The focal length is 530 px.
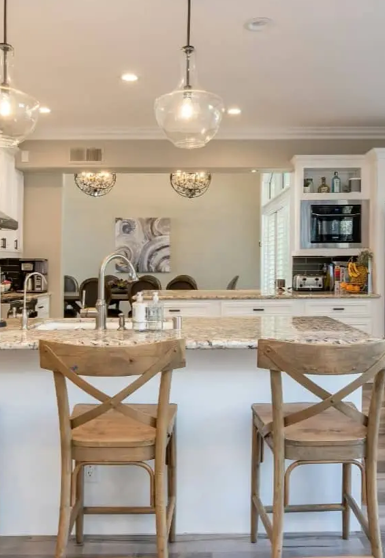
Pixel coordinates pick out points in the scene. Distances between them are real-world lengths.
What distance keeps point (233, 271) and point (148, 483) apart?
7421 mm

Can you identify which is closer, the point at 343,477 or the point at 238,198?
the point at 343,477

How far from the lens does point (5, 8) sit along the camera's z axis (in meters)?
2.54

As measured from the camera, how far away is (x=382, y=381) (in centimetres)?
184

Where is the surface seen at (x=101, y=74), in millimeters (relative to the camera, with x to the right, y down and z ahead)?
(-684, -1540, 3959)

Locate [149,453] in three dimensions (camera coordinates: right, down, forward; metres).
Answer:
(-0.15, 0.59, 1.83)

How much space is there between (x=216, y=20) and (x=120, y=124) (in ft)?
8.30

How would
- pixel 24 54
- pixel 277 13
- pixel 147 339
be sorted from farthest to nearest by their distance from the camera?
pixel 24 54 → pixel 277 13 → pixel 147 339

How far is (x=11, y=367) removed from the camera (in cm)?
237

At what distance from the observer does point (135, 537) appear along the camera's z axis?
7.72 feet

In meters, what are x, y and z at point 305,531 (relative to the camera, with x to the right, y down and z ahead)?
(0.51, 1.13, 2.41)

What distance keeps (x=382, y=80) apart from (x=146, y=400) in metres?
3.14

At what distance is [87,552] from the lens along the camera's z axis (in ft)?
7.34

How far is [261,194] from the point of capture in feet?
31.1

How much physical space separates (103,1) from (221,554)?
276 cm

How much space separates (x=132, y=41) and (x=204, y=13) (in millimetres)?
615

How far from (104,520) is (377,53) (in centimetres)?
327

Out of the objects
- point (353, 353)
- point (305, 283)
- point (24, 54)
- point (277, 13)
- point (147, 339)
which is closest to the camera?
point (353, 353)

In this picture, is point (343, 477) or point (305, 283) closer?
point (343, 477)

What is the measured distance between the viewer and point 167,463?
7.37ft

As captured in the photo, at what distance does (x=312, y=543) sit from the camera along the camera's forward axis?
2.31 metres

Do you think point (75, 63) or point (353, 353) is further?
point (75, 63)

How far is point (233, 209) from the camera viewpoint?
9650 millimetres
